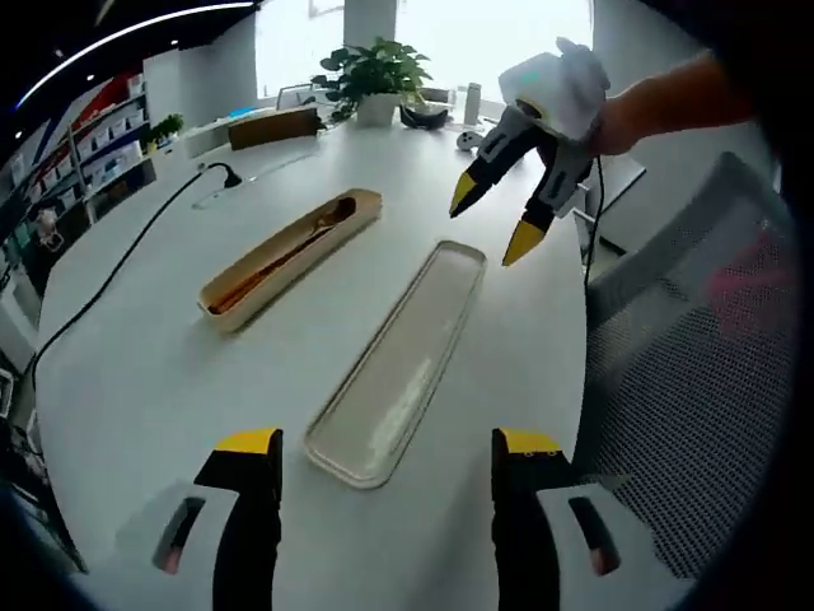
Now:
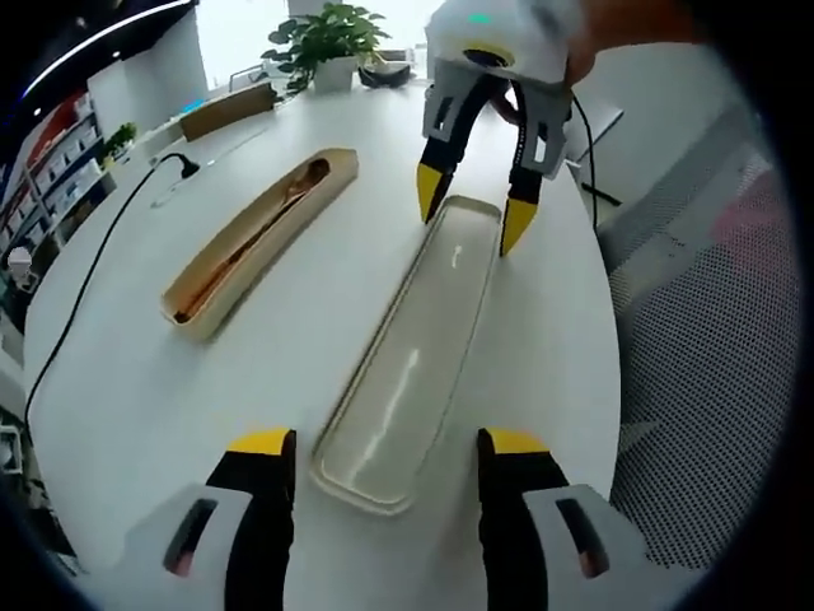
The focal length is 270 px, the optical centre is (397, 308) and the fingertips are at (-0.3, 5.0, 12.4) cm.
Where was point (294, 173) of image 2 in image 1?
[325, 207]
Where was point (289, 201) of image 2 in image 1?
[317, 232]
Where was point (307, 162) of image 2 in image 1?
[337, 198]
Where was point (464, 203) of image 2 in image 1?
[456, 247]
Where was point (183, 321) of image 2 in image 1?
[216, 313]
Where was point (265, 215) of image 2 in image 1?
[296, 239]
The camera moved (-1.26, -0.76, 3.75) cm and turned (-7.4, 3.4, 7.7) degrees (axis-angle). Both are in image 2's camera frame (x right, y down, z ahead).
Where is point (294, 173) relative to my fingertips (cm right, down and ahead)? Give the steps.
Match in image 1: (325, 207)
Lens distortion: too large to triangulate
Depth by eye ≈ 23.0 cm
Right of the camera ≈ -10.3 cm
Down from the camera ≈ -13.3 cm
Offset = (right, down, depth) − fingertips = (-10.3, -13.3, 23.0) − (-0.3, 5.0, 12.4) = (-10.0, -18.3, 10.6) cm
Between the fingers? no
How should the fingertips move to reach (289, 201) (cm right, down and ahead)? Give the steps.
Match in image 1: (317, 232)
Lens distortion: too large to triangulate
Depth by eye ≈ 21.4 cm
Right of the camera ≈ -9.7 cm
Down from the camera ≈ -9.5 cm
Offset = (right, down, depth) − fingertips = (-9.7, -9.5, 21.4) − (-0.3, 5.0, 12.4) = (-9.4, -14.5, 9.0) cm
Between the fingers? no
